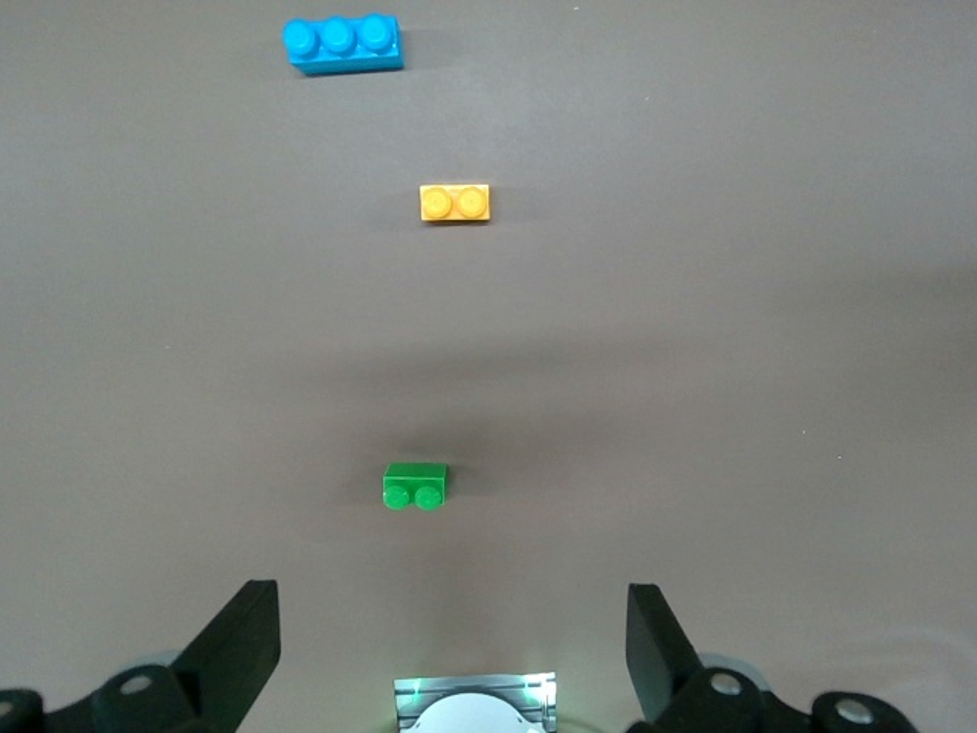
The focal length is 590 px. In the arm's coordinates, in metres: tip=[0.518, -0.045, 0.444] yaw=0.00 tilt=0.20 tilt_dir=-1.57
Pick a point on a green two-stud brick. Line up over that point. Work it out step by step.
Green two-stud brick: at (419, 484)
Where the gripper would land: (482, 308)
Offset right in the picture: about -0.067 m
Offset up in the picture: about -0.172 m
Picture right, in the arm's axes = (cos(yaw), sin(yaw)) = (cos(0.00), sin(0.00)) = (1.000, 0.000)
Picture up, in the arm's axes = (-sin(yaw), cos(yaw)) = (0.000, 1.000)
Move = offset right * picture right + offset up * picture up = -0.067 * (1.000, 0.000) + (-0.172) * (0.000, 1.000) = (-0.067, -0.172) m
Goal = tip + move = (0.518, -0.045) + (-0.067, -0.172) = (0.451, -0.217) m
Length of the move = sqrt((-0.067)^2 + (-0.172)^2) = 0.185 m
Already lined up (within 0.02 m)? 0.185 >= 0.02, so no
